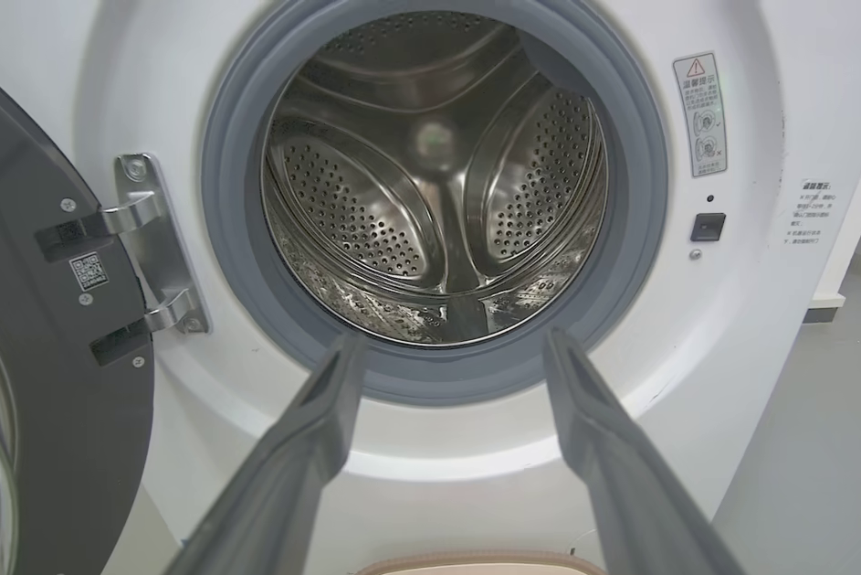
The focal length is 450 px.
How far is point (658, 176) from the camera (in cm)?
32.1
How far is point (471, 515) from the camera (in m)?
0.48
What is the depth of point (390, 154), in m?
0.73
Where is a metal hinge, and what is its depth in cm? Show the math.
Location: (139, 220)
Endpoints: (115, 178), (164, 329)
Size in pixels = sqrt((164 - 115)**2 + (329 - 178)**2) = 159 px
Physical size ~ 11.0 cm
Distance from the camera = focal length * physical size / size in pixels = 450 * 11.0 / 159 = 31.1 cm
